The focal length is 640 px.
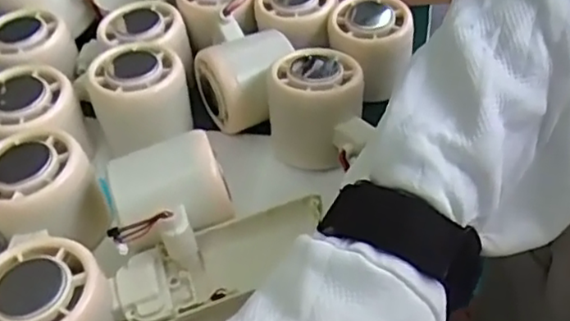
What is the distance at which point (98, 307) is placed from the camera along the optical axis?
0.994 feet

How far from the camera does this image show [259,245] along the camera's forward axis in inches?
13.54

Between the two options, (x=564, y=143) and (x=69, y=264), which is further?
(x=69, y=264)

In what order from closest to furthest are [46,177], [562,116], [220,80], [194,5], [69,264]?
[562,116] < [69,264] < [46,177] < [220,80] < [194,5]

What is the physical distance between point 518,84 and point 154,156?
0.188 metres

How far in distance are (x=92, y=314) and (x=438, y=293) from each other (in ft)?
0.520

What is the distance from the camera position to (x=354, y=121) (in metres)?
0.368

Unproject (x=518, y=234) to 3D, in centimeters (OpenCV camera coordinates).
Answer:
(10.0, 3.2, 26.6)

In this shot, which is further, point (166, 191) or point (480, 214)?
point (166, 191)

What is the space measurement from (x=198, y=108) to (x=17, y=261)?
6.21 inches

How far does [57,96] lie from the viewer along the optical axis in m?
0.392

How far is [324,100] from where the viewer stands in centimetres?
35.6

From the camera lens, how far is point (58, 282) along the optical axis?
0.985 feet

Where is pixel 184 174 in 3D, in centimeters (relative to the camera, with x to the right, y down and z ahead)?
(-4.9, 0.7, 32.9)

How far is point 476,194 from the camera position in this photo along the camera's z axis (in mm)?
242

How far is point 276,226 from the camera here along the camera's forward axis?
343 mm

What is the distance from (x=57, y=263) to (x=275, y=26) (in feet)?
0.671

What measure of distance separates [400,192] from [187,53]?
25.9cm

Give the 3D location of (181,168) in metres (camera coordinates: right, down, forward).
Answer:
(-0.051, 0.004, 0.330)

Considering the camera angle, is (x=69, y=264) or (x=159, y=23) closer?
(x=69, y=264)

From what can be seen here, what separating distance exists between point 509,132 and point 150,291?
0.181m

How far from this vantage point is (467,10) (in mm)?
264

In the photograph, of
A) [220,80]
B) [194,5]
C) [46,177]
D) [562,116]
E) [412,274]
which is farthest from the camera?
[194,5]
